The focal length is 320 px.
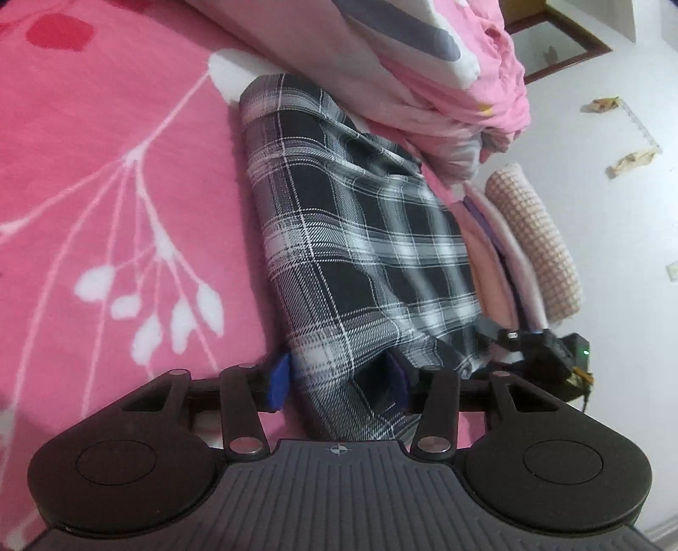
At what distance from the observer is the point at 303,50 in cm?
24.1

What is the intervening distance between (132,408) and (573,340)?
412 millimetres

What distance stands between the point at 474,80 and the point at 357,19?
0.203 metres

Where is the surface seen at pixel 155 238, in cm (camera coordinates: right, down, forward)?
(-7.7, -1.7, 11.7)

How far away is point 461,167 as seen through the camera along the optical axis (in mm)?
719

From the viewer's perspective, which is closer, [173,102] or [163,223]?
[163,223]

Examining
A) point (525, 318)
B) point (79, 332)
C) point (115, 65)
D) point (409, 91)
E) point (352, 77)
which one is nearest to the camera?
point (79, 332)

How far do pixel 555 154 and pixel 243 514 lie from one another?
189.2cm

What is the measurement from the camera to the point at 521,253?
463 mm

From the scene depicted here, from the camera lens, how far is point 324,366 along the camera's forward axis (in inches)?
5.17

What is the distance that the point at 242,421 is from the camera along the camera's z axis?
69 millimetres

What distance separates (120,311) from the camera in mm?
95

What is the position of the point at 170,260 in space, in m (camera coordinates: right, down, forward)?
(-0.071, -0.008, 0.120)

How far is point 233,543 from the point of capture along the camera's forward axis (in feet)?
0.114

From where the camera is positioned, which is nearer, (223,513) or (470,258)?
(223,513)

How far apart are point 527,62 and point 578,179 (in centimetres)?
159.5

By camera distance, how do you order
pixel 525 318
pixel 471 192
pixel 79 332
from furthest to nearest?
1. pixel 471 192
2. pixel 525 318
3. pixel 79 332

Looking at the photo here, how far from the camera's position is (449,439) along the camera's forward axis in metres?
0.061

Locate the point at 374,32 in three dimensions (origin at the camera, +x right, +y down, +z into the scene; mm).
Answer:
(33, -226, 225)

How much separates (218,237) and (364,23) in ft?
0.759

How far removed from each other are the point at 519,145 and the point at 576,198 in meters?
0.469

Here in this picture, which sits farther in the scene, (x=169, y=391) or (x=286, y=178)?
(x=286, y=178)

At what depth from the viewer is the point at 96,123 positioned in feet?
0.336
